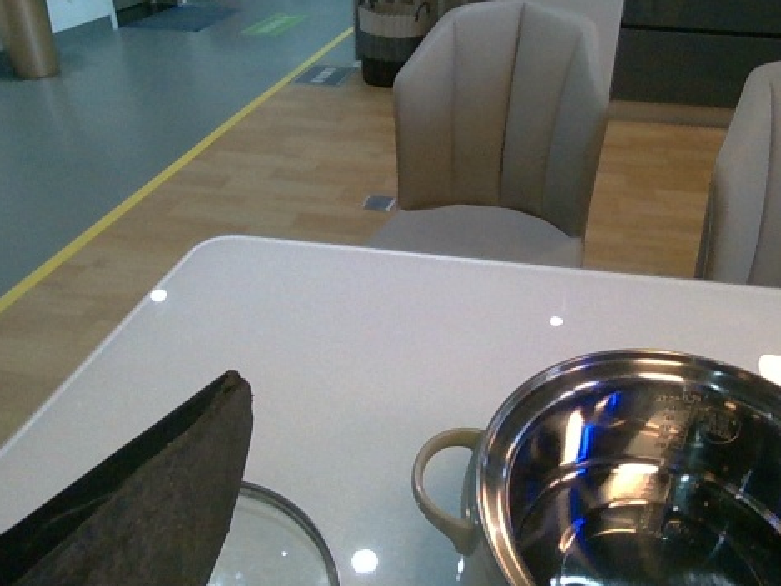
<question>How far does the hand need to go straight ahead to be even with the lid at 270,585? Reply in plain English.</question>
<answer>Along the tool axis, the lid at 270,585 sits beyond the tool tip by 20.0 centimeters.</answer>
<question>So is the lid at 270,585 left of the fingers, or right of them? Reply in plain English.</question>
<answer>Horizontally, the lid at 270,585 is offset from the gripper to the left.</answer>
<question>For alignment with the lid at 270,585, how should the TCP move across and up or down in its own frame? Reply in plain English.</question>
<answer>The sideways and vertical offset from the gripper's axis to the lid at 270,585 is 13.8 centimeters left and 34.3 centimeters down.</answer>
